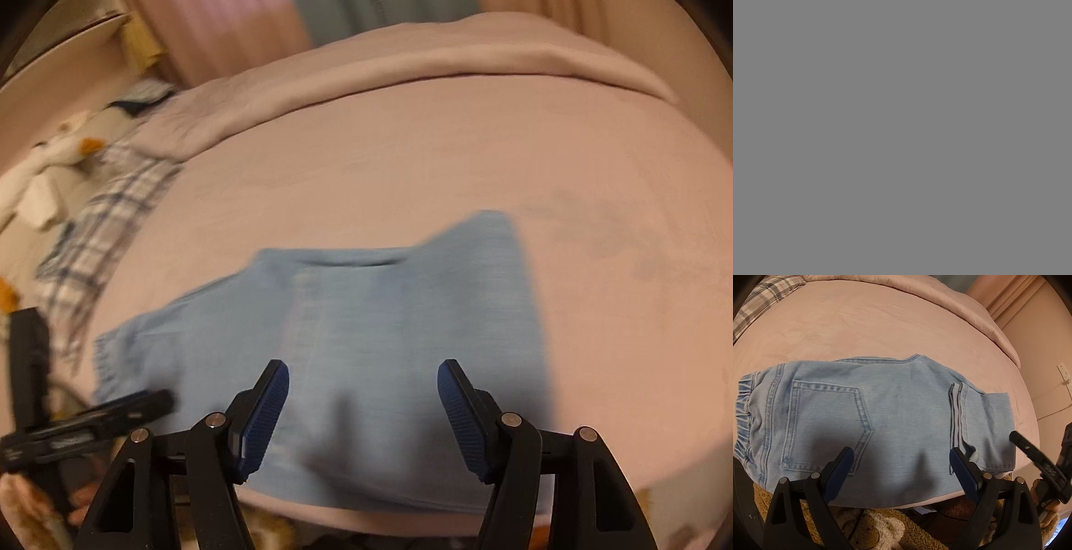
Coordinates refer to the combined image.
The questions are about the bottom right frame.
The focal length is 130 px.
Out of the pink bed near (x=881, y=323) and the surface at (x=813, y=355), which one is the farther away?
the pink bed near (x=881, y=323)

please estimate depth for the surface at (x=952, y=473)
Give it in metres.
0.153 metres

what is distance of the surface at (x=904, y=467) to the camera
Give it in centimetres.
13.6 centimetres

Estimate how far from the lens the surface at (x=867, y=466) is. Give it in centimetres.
12.2 centimetres

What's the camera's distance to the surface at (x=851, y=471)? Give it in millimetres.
114 millimetres

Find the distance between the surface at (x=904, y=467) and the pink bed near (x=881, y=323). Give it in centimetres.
26.8 centimetres

